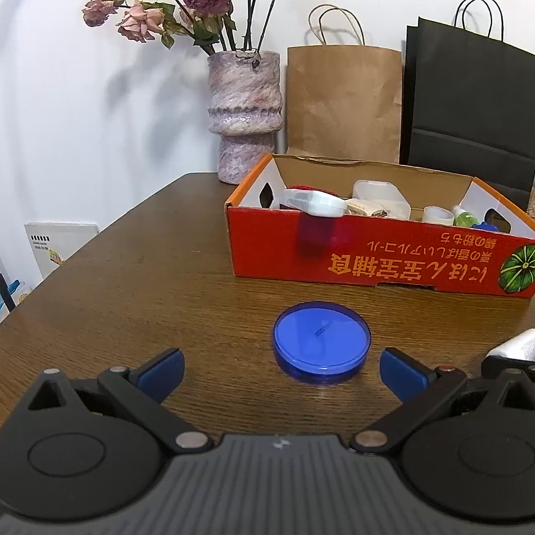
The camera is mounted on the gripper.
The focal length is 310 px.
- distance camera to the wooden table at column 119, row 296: 26 cm.
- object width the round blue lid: 7 cm.
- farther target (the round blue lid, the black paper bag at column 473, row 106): The black paper bag.
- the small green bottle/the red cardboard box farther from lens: The small green bottle.
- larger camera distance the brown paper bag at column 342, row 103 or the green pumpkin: The brown paper bag.
